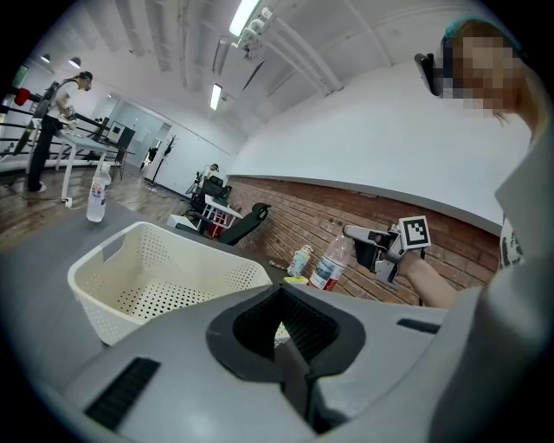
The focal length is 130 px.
Q1. Determine whether the spot at pixel column 274, row 115 is positioned farther from the camera than the spot at pixel column 353, row 162.
A1. Yes.

Q2. What's the camera depth reading for the spot at pixel column 241, row 160? Answer in cm.
A2. 323

Q3. What's the as-the-crow-flies distance from the spot at pixel column 215, row 109 to the spot at pixel column 241, row 160? Answer in cm.
A3. 186

